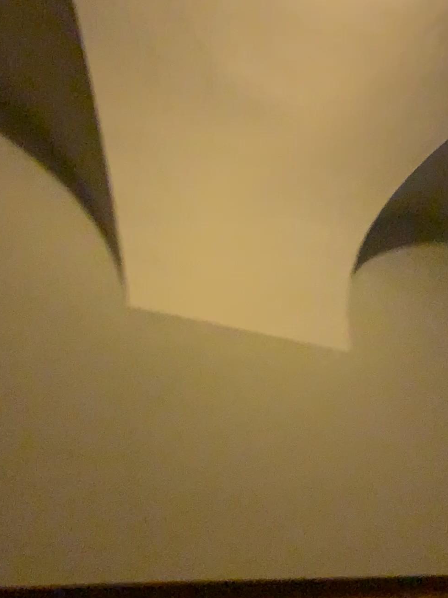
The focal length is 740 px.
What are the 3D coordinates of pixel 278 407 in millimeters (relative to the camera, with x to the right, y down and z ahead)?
(240, 480, 3309)

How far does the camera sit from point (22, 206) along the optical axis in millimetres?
3055

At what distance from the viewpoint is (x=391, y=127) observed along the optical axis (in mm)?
3984

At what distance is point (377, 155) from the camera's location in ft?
13.2

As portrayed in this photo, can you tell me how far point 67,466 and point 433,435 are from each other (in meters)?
2.10

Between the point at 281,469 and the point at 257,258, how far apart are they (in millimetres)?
1043

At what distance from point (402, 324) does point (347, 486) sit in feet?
4.18

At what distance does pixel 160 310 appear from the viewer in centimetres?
319

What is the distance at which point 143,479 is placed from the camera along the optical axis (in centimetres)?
271

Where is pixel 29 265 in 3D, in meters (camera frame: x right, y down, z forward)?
(-0.77, -0.13, 2.91)

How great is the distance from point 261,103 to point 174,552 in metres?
2.08

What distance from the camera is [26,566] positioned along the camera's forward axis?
230 centimetres

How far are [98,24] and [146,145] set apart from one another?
1.82ft

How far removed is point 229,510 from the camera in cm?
287

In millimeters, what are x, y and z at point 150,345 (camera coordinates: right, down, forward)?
(-305, 191, 3067)

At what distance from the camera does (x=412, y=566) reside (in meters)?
3.30

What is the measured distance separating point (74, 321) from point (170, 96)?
114cm

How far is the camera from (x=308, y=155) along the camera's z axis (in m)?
3.79
